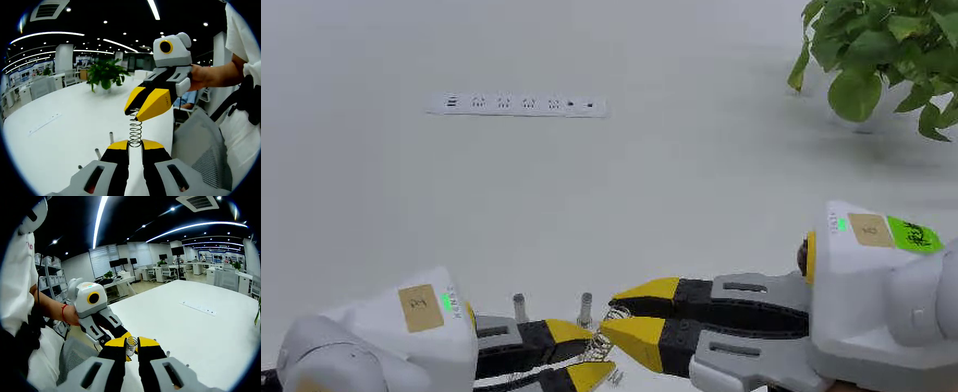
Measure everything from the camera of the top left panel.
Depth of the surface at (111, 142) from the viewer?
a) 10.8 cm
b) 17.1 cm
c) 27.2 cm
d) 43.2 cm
c)
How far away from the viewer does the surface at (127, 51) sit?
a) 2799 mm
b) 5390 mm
b)
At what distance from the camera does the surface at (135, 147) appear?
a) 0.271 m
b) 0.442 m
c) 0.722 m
a)
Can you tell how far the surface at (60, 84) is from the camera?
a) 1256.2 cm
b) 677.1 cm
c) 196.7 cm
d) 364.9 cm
c)
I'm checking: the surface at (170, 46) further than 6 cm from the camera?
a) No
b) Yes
b)
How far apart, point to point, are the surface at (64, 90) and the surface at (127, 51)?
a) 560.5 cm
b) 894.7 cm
a)
